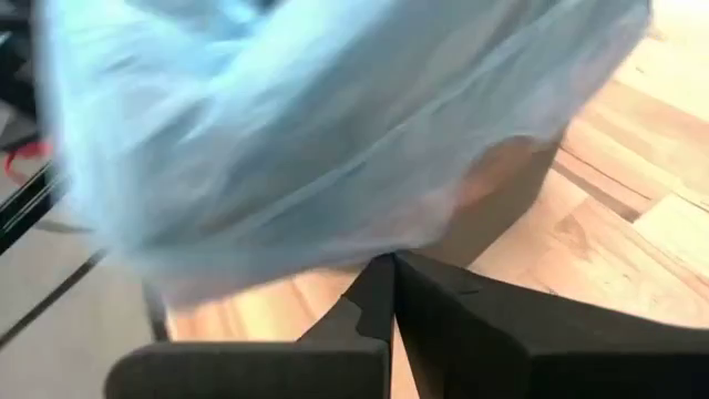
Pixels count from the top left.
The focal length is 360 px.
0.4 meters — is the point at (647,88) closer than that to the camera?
yep
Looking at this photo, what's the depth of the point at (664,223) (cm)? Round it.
23 centimeters
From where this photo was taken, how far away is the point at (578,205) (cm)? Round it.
26 centimeters
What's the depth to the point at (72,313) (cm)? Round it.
158 centimeters
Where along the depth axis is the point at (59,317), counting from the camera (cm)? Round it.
161 centimeters
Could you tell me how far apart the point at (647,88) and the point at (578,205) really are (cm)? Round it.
11 centimeters
